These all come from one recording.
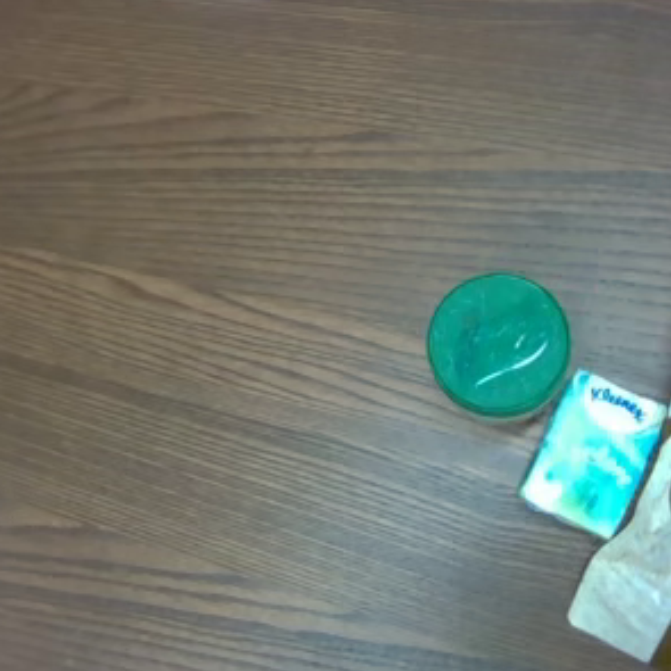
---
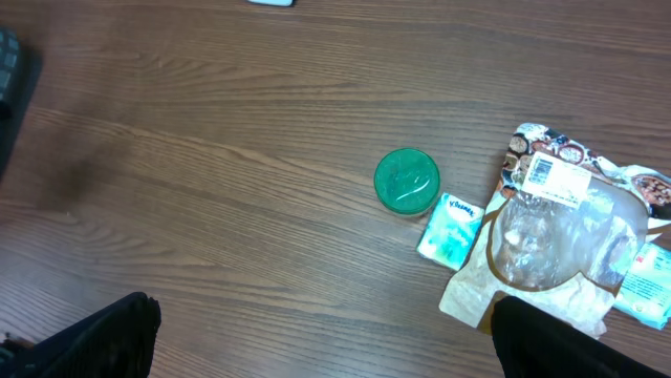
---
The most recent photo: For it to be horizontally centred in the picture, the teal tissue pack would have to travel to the left.
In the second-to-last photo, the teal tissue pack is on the right.
